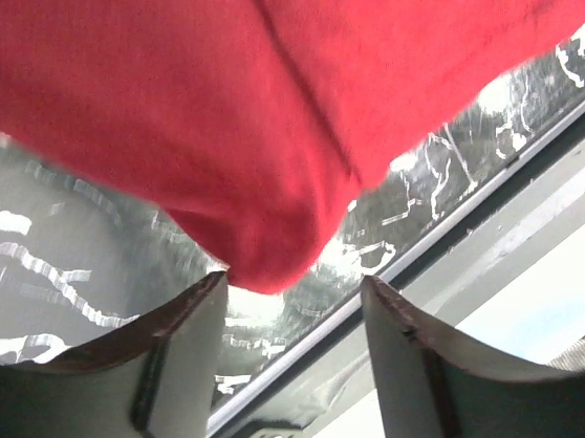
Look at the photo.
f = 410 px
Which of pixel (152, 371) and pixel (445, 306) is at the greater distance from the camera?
pixel (445, 306)
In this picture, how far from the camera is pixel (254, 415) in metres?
0.323 m
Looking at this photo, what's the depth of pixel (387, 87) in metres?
0.153 m
